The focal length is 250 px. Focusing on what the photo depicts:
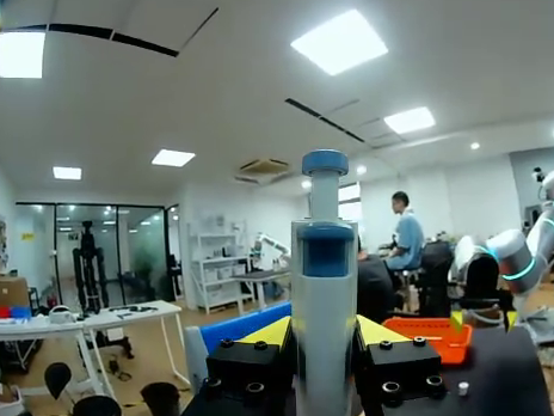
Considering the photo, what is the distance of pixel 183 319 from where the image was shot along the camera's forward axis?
383.0 cm

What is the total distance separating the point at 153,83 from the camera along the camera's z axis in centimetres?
196.0

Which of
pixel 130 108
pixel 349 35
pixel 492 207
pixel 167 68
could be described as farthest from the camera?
pixel 492 207

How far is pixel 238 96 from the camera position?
95.44 inches

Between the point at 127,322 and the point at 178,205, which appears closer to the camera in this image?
the point at 127,322

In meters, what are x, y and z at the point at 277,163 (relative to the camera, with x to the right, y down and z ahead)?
(0.000, -0.798, 4.502)

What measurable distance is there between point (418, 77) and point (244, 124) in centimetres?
208.2

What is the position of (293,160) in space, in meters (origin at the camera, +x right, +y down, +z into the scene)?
(0.273, -0.837, 4.457)

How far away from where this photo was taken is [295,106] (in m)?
2.699

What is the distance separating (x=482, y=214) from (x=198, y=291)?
588.2cm

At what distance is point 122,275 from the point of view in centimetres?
477.8

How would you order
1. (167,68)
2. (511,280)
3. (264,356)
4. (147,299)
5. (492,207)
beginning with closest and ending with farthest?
1. (264,356)
2. (511,280)
3. (167,68)
4. (492,207)
5. (147,299)

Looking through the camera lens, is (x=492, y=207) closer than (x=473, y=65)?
No

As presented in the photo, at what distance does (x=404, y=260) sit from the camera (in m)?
2.347

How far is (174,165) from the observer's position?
4096mm

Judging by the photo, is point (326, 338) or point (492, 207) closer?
point (326, 338)

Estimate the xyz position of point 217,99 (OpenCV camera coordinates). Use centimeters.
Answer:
(-65.0, -112.1, 244.1)

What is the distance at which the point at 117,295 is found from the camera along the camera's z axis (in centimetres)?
458.2

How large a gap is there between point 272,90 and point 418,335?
239.9 cm

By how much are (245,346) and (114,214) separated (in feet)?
20.023

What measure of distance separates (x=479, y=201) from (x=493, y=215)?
44.0cm

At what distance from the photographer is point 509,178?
351.8 cm

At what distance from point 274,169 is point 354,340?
478.5 centimetres
